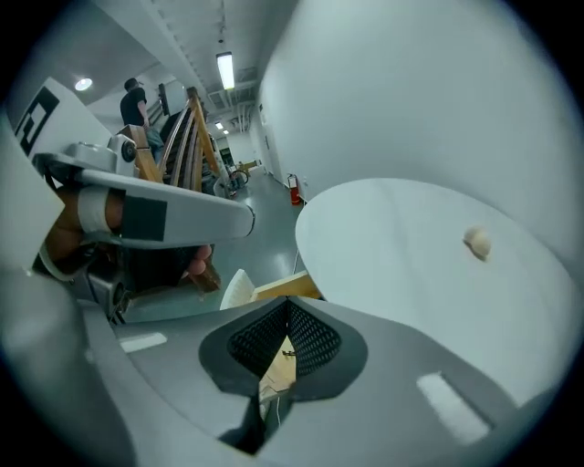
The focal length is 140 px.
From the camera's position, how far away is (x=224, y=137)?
3.53 m

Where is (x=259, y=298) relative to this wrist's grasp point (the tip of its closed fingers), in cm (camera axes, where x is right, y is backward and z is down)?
(-6.8, -21.9, 12.3)

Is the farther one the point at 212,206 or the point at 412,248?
the point at 412,248

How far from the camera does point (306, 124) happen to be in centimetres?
113.2

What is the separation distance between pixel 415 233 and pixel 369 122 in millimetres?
683

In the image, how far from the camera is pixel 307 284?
0.35 meters

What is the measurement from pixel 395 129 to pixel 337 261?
0.67 metres

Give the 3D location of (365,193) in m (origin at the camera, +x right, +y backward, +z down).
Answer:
(0.211, -0.346, -0.099)

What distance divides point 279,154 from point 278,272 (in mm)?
2116

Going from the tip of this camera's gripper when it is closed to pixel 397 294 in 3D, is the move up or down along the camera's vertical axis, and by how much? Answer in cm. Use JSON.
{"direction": "down", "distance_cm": 2.2}

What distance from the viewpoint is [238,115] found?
3.31 metres

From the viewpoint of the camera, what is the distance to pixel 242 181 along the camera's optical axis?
352.6 cm

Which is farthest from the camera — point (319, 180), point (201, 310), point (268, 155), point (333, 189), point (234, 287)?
point (268, 155)

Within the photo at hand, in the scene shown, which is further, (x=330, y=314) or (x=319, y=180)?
(x=319, y=180)

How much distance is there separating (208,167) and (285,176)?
4.826 ft

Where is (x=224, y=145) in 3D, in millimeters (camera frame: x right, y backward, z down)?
(-1970, -3635, -2595)

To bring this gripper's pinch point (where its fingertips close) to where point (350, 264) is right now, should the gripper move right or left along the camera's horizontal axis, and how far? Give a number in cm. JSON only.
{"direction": "right", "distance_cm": 9.1}

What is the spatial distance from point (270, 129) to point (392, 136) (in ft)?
8.39

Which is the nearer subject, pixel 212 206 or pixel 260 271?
pixel 212 206

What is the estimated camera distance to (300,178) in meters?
1.79

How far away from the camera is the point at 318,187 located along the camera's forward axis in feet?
4.61

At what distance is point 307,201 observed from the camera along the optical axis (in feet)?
6.09

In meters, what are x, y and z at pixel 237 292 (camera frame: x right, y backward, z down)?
(-0.107, -0.263, 0.131)

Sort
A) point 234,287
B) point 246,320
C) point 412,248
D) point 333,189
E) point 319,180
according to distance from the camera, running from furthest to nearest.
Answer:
point 319,180, point 333,189, point 234,287, point 412,248, point 246,320

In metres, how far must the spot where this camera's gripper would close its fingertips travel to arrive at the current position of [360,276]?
0.11

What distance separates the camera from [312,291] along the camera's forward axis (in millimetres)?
375

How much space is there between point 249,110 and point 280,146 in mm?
2711
